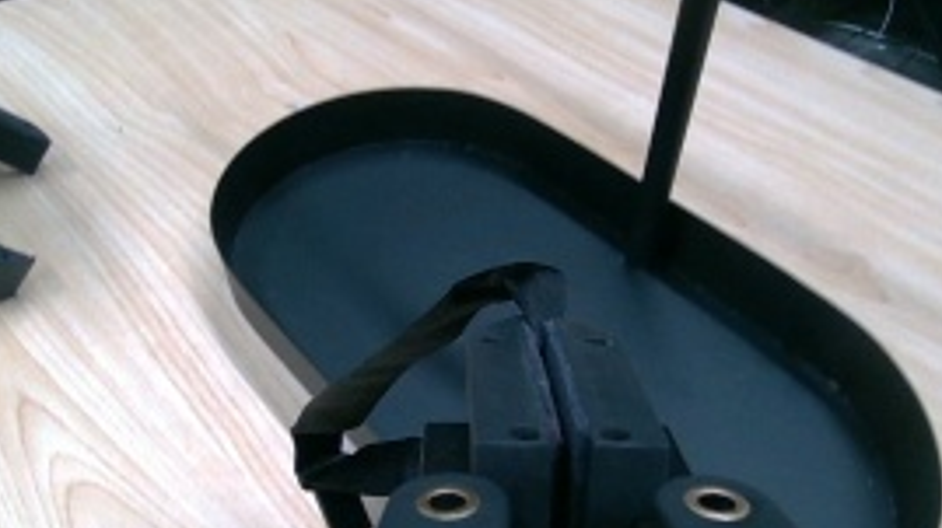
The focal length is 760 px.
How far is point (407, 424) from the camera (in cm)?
26.8
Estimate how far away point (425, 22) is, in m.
0.461
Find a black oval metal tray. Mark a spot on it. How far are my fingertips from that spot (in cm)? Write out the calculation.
Where the fingertips would meet: pixel (535, 400), depth: about 11.2 cm
Black oval metal tray: pixel (407, 187), depth: about 35.3 cm
Ahead = object depth - fingertip depth = 35.3 - 11.2 = 24.1 cm
Right of the fingertips: about -4.0 cm
Down from the fingertips: about -8.5 cm
Total distance = sqrt(ahead^2 + right^2 + down^2) = sqrt(24.1^2 + (-4.0)^2 + (-8.5)^2) = 25.9 cm
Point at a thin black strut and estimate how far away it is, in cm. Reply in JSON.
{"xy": [653, 229], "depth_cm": 30.1}
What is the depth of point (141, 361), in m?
0.287
